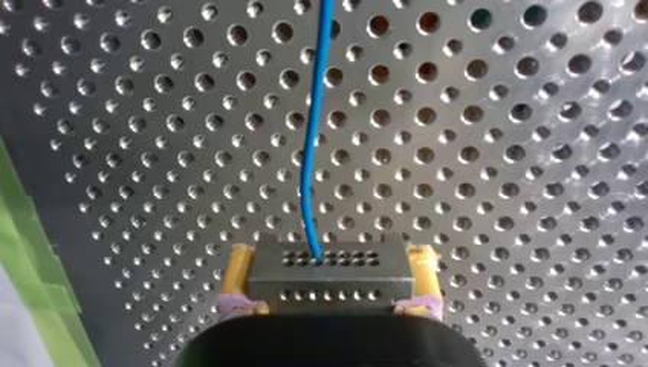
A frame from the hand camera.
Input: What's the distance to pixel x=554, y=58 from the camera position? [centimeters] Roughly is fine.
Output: 19 centimeters
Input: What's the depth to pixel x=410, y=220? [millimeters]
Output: 240 millimeters
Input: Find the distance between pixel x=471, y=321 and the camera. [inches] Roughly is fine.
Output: 11 inches
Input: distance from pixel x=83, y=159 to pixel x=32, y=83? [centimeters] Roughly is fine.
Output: 4 centimeters
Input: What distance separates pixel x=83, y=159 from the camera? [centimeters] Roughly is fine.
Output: 25 centimeters
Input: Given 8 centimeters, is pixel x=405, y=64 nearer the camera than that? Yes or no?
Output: no
